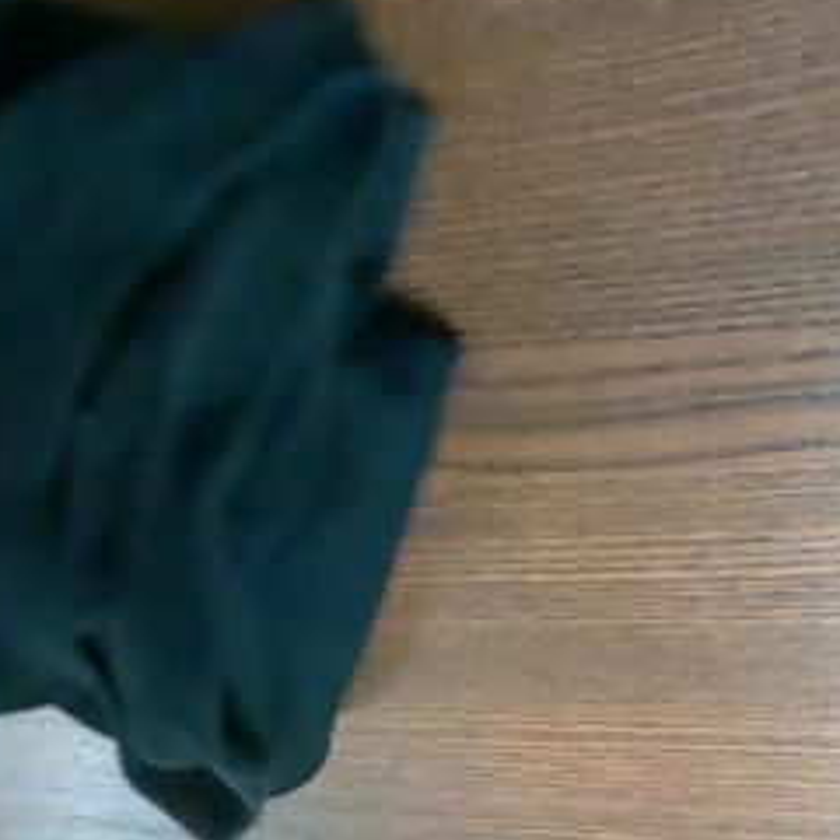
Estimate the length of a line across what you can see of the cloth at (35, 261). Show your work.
True size ≈ 16.3 cm
Edge pixels: (2, 710), (55, 5)
Size in pixels = √((55 - 2)² + (710 - 5)²) = 707 px
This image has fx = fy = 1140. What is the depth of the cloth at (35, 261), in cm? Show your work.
Depth = focal length · true size / size in pixels = 1140 · 16.3 / 707 = 26.3 cm
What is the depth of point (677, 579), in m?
0.250
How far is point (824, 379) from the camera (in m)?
0.221
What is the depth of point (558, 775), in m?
0.285
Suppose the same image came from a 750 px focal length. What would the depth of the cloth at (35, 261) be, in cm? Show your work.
Depth = focal length · true size / size in pixels = 750 · 16.3 / 707 = 17.3 cm
